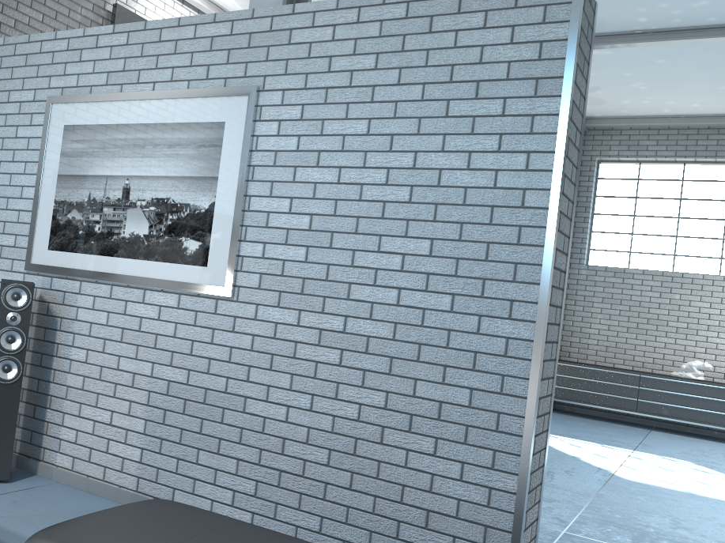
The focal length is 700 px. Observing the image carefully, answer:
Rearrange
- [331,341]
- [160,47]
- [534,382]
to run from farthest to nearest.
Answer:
[160,47] > [331,341] > [534,382]

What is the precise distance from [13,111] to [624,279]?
7.75m

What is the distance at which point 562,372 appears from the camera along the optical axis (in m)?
9.18

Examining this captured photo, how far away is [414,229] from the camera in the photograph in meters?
2.91

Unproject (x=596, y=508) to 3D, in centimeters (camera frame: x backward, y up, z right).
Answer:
(-456, -154, 152)

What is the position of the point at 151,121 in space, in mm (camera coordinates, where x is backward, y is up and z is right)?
(-3622, 778, -1093)

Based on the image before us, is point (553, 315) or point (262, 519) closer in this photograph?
point (553, 315)

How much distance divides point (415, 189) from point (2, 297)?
220 centimetres

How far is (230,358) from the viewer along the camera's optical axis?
327cm

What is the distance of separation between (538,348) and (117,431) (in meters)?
2.20

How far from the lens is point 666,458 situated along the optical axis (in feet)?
22.2

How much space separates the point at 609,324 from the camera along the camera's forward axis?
946cm

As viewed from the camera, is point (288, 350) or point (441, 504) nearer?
point (441, 504)

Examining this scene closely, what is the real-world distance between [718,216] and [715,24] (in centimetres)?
347

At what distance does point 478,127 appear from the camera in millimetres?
2819

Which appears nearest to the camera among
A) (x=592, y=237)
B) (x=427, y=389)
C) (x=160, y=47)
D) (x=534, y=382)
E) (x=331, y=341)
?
(x=534, y=382)

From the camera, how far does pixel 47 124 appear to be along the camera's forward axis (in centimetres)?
399

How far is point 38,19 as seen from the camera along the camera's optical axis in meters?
5.65

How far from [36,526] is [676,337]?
8.14m

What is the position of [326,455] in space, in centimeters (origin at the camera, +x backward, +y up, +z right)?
(-300, -79, -15)

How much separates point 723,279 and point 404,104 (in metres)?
7.40

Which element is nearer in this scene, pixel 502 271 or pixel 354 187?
pixel 502 271

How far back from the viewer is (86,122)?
152 inches
